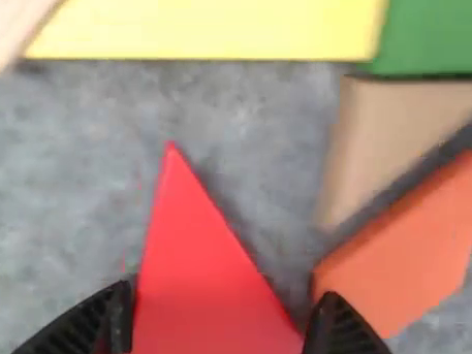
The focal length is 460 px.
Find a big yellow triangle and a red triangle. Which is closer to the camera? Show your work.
Big yellow triangle: at (154, 17), depth: about 8.6 cm
Red triangle: at (214, 331), depth: about 11.7 cm
Compare the depths: 8.6 < 11.7
Closer to the camera: big yellow triangle
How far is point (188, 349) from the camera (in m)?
0.119
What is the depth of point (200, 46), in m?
0.088
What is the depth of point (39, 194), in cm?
10.8
